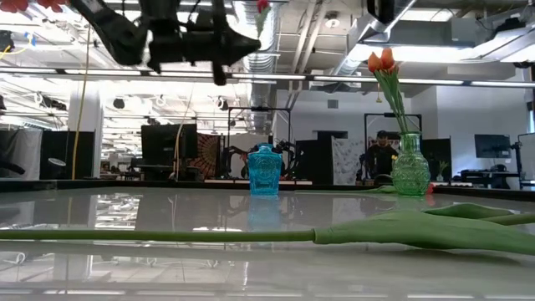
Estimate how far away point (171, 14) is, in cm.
50.7
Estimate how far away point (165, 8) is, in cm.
50.1
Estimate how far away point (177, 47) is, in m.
0.502
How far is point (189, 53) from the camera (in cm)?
51.0
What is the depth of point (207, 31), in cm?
52.6
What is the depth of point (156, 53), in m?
0.499
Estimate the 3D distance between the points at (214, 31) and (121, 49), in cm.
15.9
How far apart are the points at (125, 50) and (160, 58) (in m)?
0.058
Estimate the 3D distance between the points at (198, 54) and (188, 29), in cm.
5.2
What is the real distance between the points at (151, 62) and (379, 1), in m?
0.402
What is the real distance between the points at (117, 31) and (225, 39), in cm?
18.1
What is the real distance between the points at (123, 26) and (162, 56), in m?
0.075
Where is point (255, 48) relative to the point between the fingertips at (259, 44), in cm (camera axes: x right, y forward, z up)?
-0.8, -0.7, -1.0
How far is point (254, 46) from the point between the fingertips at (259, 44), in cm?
1.8
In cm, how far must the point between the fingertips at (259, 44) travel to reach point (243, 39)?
3.7
